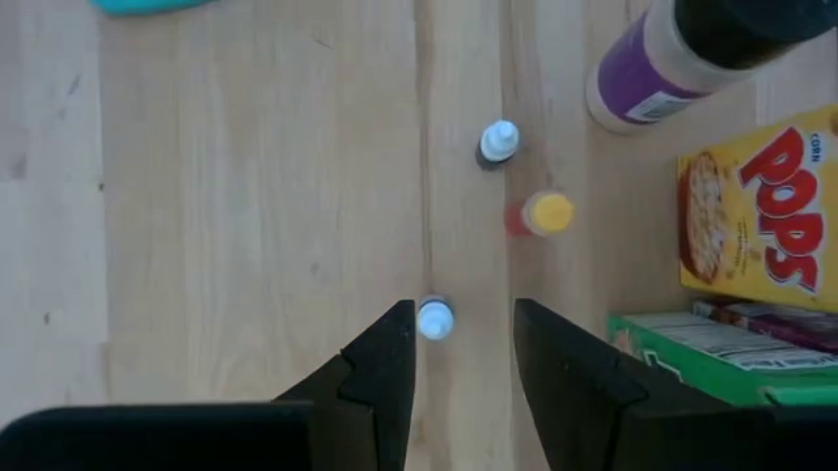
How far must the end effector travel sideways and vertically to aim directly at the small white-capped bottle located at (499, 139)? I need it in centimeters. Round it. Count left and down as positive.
(-3, -3)
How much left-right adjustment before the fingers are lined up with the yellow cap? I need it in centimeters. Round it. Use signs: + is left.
-4
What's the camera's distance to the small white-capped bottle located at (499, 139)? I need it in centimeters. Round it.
20
